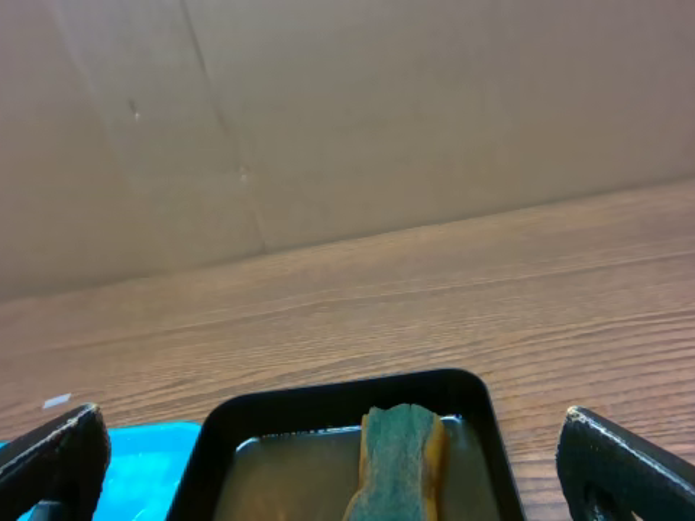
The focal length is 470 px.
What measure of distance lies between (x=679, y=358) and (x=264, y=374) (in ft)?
1.049

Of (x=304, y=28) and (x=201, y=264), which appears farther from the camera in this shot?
(x=201, y=264)

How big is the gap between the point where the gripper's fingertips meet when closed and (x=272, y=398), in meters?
0.244

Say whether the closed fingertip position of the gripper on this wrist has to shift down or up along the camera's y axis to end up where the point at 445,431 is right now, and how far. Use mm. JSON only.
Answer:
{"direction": "down", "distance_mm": 72}

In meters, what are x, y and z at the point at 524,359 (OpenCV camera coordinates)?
(0.136, 0.076, 0.365)

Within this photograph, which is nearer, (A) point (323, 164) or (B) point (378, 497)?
(B) point (378, 497)

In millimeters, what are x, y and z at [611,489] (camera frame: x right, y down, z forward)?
(44, 38, 80)

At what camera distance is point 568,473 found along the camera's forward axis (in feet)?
0.306

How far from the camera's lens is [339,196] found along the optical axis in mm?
618

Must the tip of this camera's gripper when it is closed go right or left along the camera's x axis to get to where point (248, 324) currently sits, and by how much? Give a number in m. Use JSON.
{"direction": "left", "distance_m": 0.102}

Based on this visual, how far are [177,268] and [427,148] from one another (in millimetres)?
391

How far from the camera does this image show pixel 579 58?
1.727ft

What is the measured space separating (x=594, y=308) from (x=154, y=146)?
527mm

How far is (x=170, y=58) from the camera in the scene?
538 millimetres

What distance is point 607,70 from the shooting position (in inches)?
20.92

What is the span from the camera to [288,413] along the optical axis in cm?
33.1

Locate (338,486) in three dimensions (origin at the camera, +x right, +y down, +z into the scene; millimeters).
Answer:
(-6, 142, 294)

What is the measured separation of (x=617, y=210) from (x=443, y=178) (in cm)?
20.1

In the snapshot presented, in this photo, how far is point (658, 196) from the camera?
0.558 meters

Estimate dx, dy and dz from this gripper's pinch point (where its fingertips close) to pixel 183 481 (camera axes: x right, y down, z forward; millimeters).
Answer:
(-95, 97, 181)

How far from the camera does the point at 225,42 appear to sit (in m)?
0.529

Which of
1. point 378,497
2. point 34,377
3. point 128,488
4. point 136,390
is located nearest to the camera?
point 378,497

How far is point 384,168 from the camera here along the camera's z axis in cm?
59.7

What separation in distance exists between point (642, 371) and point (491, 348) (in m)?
0.103

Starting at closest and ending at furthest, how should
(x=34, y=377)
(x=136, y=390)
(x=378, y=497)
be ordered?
(x=378, y=497), (x=136, y=390), (x=34, y=377)

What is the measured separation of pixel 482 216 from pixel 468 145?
9.5cm
